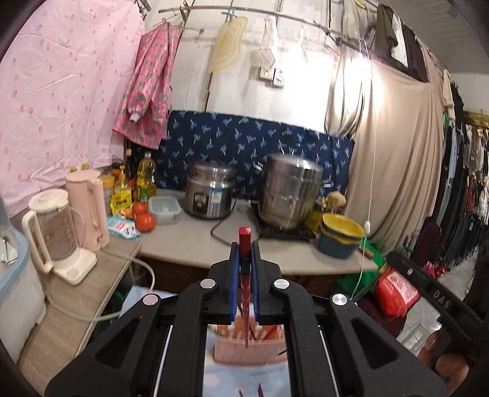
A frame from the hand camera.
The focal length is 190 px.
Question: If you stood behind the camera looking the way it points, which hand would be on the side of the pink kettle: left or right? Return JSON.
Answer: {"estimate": "left"}

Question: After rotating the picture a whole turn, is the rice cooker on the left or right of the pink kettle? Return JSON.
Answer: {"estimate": "right"}

